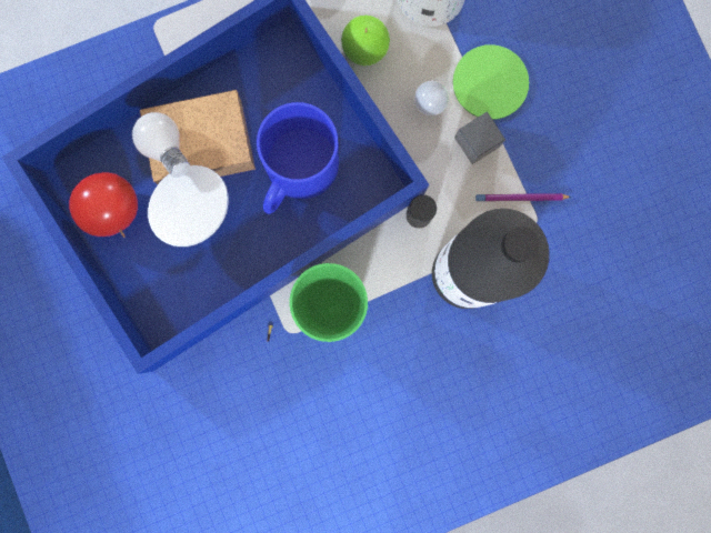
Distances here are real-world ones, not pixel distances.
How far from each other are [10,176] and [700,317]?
0.885 metres

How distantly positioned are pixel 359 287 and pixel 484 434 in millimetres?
251

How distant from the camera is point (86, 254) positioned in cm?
94.7

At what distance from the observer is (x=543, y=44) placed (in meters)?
1.014

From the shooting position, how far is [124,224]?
0.938m

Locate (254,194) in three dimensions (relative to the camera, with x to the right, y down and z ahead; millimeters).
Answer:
(-126, -90, 986)

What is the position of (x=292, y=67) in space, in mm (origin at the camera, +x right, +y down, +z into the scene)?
(-80, -255, 1002)

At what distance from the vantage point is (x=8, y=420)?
0.961m

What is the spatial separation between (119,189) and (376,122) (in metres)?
0.311

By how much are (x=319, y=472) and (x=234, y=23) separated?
1.805 ft

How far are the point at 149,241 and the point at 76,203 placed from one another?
10.4cm

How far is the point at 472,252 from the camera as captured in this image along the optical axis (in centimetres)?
73.1

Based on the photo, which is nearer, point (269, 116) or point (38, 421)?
point (269, 116)

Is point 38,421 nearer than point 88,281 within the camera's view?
No

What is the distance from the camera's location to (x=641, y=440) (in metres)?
0.968

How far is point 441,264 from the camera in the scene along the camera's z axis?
2.887 feet

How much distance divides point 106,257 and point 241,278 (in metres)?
0.171

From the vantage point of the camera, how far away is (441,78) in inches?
39.62

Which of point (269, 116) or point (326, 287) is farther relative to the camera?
point (326, 287)

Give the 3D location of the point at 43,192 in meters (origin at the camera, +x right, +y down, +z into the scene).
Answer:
(-0.373, -0.088, 0.939)

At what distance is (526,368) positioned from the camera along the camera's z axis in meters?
0.975
